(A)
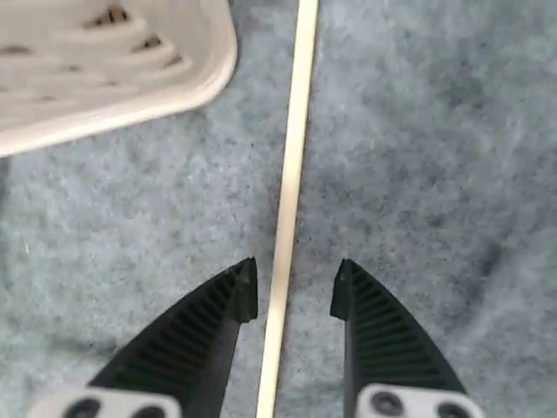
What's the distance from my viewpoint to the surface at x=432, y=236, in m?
0.130 m

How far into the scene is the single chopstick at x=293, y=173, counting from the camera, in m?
0.127 m

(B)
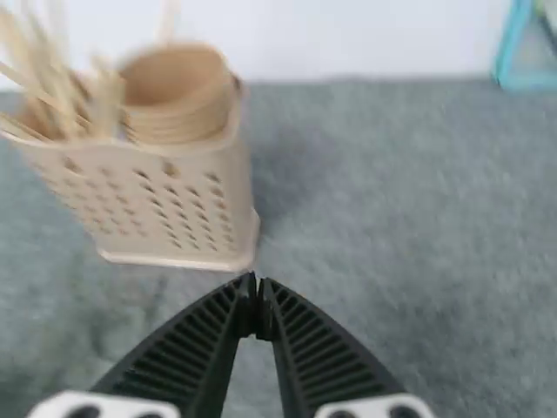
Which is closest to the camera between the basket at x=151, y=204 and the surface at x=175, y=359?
The surface at x=175, y=359

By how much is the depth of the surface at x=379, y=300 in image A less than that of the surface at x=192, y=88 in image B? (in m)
0.156 m

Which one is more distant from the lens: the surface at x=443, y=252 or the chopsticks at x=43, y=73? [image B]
The surface at x=443, y=252

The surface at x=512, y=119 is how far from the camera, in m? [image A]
0.124 m

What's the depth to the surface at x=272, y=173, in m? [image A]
0.128 m

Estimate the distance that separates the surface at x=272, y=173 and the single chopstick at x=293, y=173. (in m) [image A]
0.007 m

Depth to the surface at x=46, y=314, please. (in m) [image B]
0.321 m

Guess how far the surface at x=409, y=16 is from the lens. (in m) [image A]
0.120 m

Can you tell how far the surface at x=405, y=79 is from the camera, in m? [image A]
0.123 m

